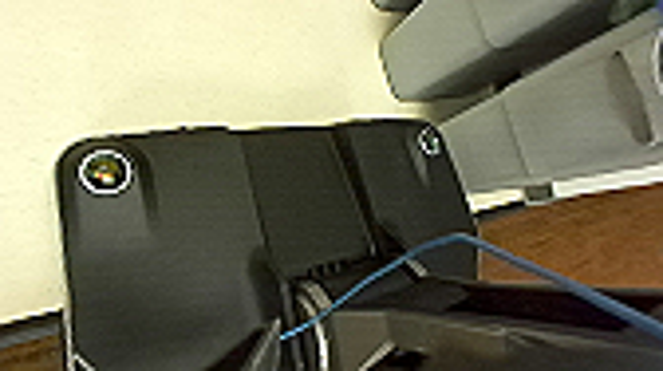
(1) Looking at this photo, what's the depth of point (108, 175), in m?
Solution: about 0.425m
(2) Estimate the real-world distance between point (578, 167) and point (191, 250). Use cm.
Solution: about 66.1cm
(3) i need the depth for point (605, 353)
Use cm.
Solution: about 19.9cm
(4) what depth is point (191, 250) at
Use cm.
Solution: about 44.9cm
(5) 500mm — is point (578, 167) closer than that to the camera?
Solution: no
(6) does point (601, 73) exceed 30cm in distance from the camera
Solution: yes
